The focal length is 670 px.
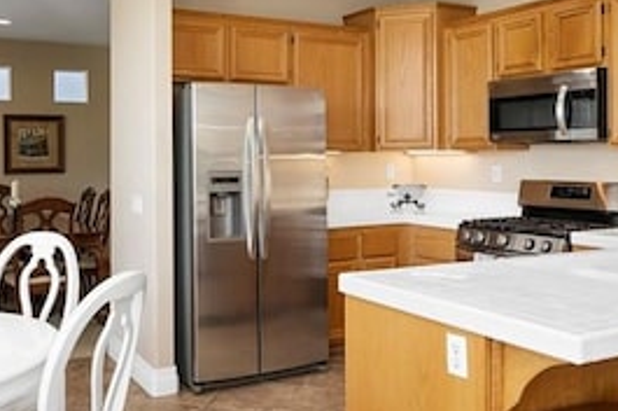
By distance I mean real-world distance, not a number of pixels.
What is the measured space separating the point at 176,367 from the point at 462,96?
2601mm

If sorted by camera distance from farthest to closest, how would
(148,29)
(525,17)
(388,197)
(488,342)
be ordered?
(388,197) → (525,17) → (148,29) → (488,342)

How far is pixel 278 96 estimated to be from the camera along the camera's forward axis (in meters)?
4.11

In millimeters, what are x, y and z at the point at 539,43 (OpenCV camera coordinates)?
(1350, -989, 4309)

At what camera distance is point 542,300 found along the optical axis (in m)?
2.01

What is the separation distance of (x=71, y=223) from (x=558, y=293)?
215 inches

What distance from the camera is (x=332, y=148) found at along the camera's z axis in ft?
15.7

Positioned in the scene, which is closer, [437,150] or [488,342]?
[488,342]

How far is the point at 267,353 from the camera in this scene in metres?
4.16

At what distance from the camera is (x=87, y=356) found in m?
4.48

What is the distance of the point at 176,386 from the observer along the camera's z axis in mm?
3876

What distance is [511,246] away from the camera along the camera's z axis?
13.7ft

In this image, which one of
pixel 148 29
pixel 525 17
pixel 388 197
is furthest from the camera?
pixel 388 197

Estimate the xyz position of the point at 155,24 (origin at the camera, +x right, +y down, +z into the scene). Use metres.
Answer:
(-0.87, -1.01, 3.62)

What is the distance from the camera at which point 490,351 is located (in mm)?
1870

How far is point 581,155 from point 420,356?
2845 mm

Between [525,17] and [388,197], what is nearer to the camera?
[525,17]

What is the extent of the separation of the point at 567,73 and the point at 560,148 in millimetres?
591

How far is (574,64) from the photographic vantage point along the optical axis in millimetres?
4149

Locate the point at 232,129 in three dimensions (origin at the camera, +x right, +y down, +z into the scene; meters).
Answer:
(-0.47, -0.45, 3.94)

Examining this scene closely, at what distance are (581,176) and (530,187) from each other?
0.31 metres

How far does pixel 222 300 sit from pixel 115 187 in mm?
1148

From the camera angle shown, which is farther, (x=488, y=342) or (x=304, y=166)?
(x=304, y=166)
